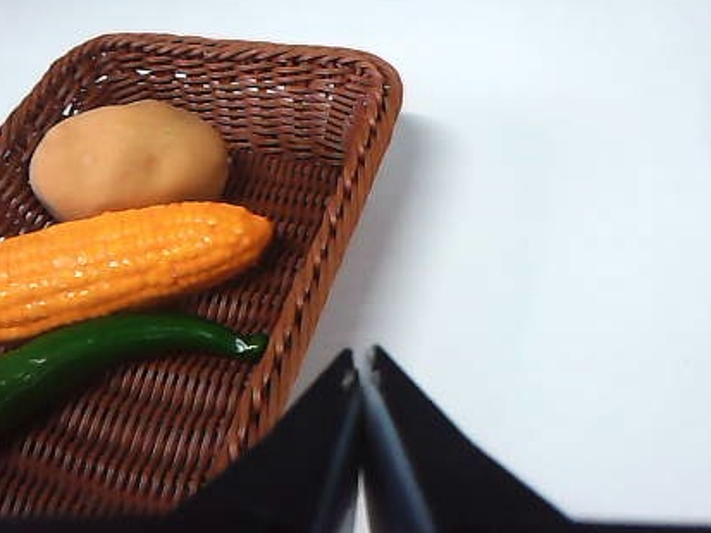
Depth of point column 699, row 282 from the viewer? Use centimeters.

35.9 centimeters

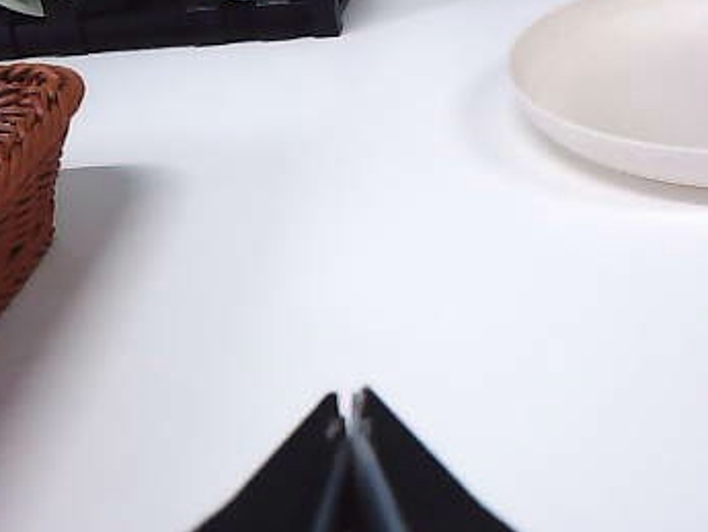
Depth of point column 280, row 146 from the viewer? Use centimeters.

45.9 centimeters

